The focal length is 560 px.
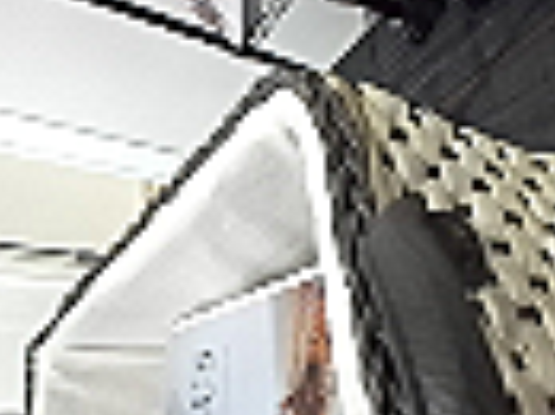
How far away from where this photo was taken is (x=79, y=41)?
5.747 ft

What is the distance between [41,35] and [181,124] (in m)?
0.53

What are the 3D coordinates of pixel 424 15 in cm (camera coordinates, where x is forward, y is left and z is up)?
(119.2, -32.0, 41.7)

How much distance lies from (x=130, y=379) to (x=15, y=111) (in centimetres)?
172.4

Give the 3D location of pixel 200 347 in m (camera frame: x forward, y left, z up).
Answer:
(0.404, 0.053, -0.100)

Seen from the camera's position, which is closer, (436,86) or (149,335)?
(149,335)

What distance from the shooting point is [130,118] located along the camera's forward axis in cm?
203.4

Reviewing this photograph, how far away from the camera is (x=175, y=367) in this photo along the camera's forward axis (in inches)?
17.05

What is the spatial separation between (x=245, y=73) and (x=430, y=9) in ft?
2.72

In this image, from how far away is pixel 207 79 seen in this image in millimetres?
1914

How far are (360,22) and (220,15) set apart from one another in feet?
2.35

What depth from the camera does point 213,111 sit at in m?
2.03

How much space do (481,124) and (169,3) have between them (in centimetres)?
92.4

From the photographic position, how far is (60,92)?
1.91m

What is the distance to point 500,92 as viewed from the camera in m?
1.25

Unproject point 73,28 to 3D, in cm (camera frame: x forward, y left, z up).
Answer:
(170.9, 57.1, 50.8)

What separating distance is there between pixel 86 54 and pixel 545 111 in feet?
4.38

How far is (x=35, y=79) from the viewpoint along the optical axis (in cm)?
185.5

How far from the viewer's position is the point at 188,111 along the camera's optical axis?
202.8 centimetres
